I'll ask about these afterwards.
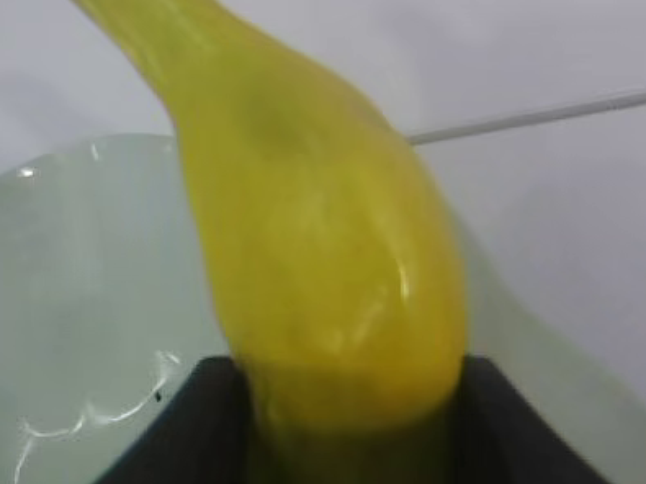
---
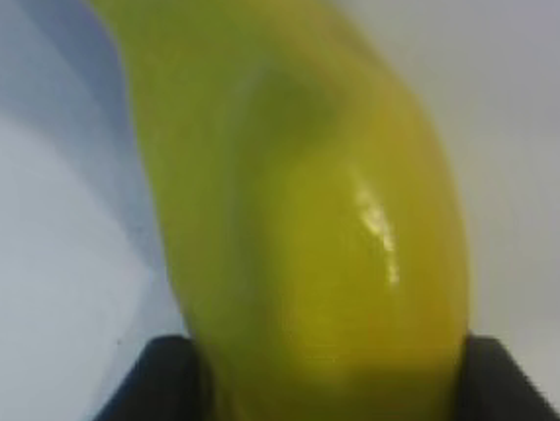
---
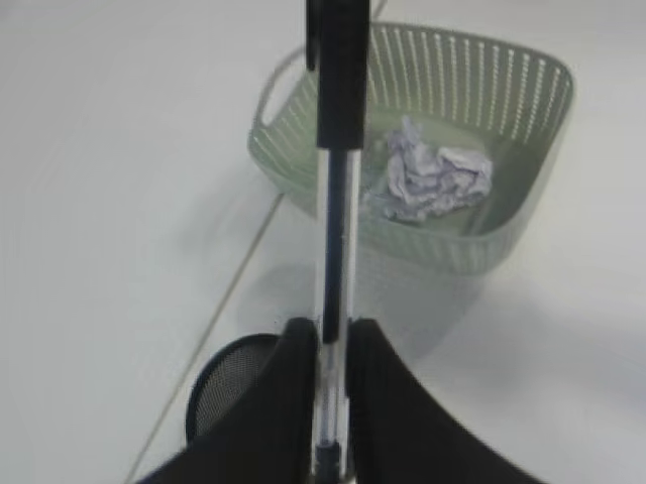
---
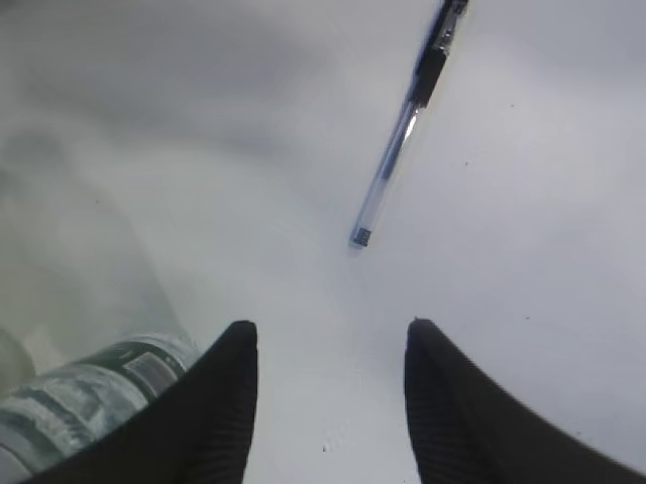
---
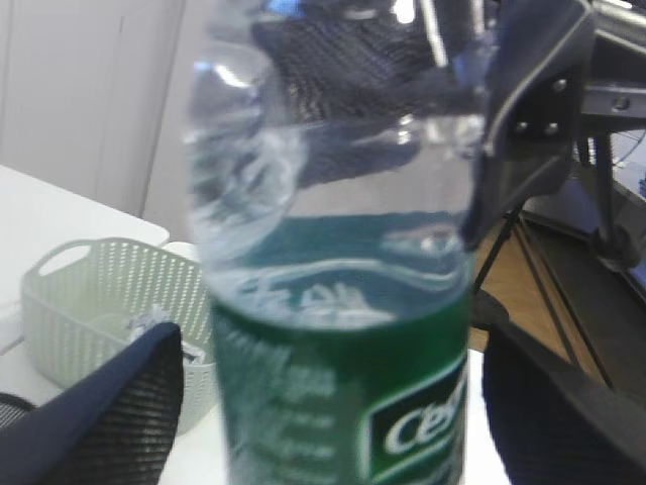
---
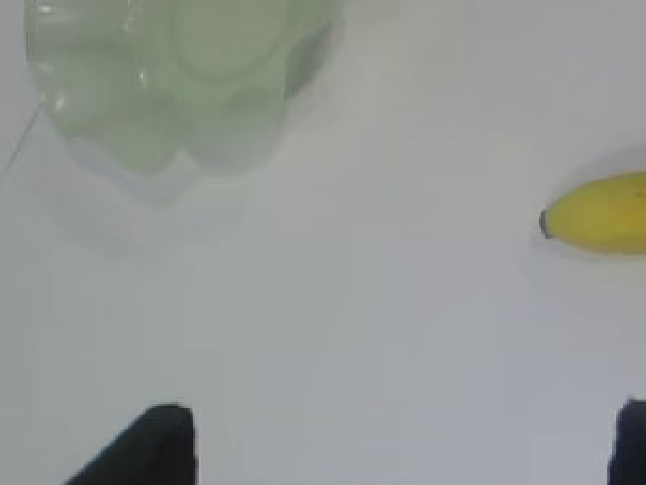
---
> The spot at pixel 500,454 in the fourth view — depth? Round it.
3in.
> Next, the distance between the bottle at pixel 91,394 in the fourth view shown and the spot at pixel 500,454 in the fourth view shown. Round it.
6in.
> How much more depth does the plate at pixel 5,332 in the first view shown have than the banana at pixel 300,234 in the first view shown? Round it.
4in.
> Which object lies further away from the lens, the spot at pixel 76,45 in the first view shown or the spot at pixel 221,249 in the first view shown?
The spot at pixel 76,45 in the first view shown.
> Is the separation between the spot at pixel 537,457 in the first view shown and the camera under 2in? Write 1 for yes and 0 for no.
0
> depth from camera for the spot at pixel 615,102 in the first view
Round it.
10in.
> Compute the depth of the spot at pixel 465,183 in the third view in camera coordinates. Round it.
15in.
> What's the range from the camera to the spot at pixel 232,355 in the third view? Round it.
12in.
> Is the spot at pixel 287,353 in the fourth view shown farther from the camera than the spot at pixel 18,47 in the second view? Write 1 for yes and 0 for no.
1
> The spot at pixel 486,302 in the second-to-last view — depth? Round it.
117in.
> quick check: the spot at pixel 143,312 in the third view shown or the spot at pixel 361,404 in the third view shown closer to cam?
The spot at pixel 361,404 in the third view shown.
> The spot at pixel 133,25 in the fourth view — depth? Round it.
11in.
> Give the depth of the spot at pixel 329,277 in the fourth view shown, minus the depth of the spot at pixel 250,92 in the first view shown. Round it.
7in.
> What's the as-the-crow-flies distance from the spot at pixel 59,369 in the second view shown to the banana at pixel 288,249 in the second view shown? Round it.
3in.
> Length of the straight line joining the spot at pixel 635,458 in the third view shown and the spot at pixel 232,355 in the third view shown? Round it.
10in.
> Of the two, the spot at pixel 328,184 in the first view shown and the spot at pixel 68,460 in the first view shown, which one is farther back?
The spot at pixel 68,460 in the first view shown.
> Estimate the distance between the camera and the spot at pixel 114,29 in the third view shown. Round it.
27in.
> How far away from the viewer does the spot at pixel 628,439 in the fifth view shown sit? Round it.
3in.
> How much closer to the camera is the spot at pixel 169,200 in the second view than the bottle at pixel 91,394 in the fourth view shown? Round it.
2in.
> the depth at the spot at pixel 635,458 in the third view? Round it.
12in.
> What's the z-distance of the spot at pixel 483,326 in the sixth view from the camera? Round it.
17in.
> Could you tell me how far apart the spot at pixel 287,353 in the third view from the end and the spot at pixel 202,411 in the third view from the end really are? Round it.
8in.
